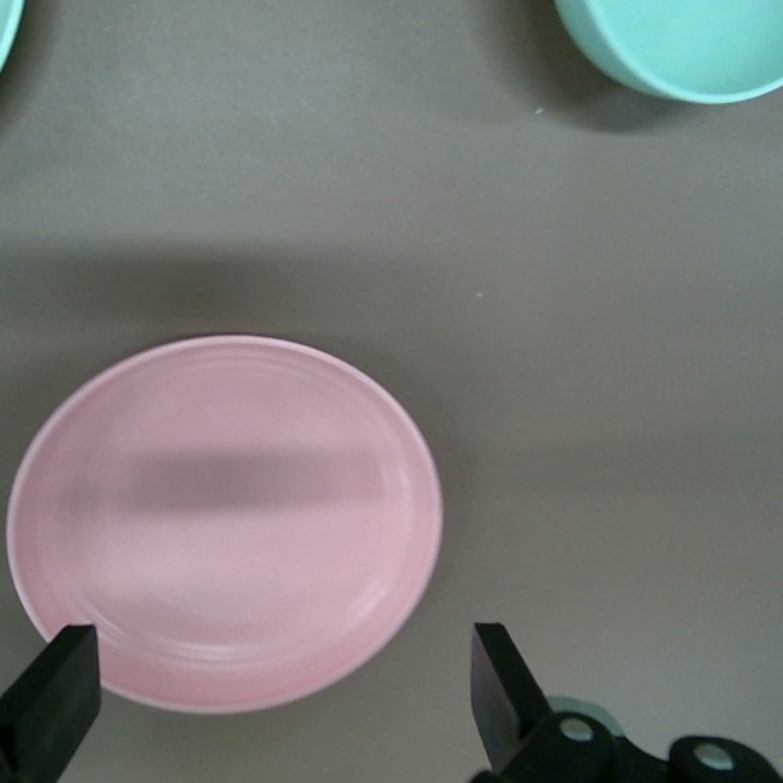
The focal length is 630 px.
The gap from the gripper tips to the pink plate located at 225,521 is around 15.5 cm.
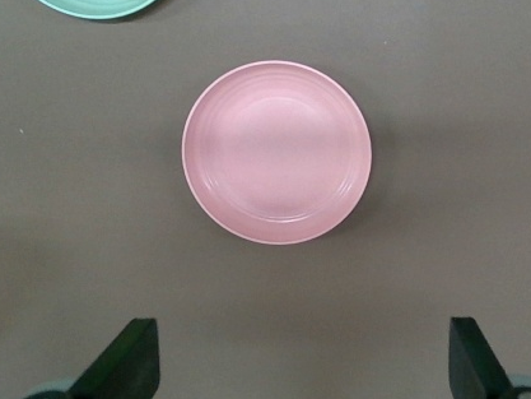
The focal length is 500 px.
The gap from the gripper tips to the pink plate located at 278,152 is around 38.4 cm.
